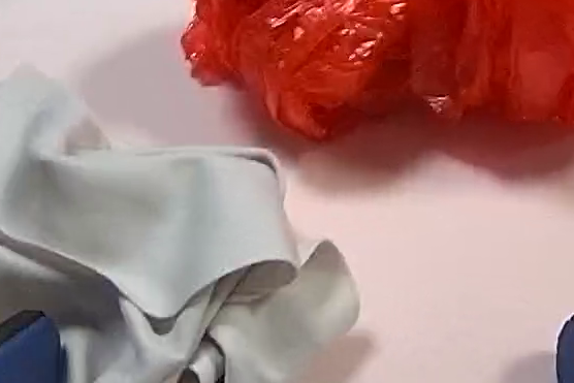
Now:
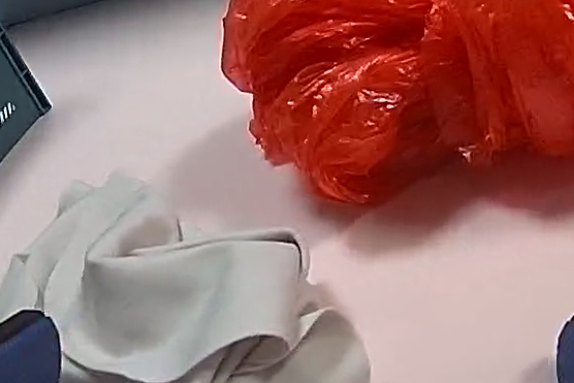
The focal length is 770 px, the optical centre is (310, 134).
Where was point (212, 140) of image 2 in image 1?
[124, 48]
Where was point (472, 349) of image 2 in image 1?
[448, 298]
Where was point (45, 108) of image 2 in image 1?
out of view
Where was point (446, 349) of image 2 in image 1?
[421, 296]
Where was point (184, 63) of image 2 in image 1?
out of view
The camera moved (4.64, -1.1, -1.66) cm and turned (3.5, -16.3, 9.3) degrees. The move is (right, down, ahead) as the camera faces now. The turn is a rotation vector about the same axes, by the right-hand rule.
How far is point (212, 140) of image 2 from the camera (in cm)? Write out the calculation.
Match in image 1: (124, 48)
Lens distortion: small
Corrected for the turn = (124, 48) rotated by (-3.5, 16.3, -9.3) degrees = (339, 110)
Disparity in x = 339 - 212 = 127 px
Pixels from centre = 339 - 310 = 29 px
Depth = (focal length * move right - pixels from centre * move ahead) / disparity = (770 * 4.64 - 29 * (-1.66)) / 127 = (3572.8 - (-48.14)) / 127 = 3620.94 / 127 = 28.5 cm
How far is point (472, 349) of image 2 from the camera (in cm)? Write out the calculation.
Match in image 1: (448, 298)
Lens distortion: too large to triangulate
Depth by eye ≈ 16.7 cm
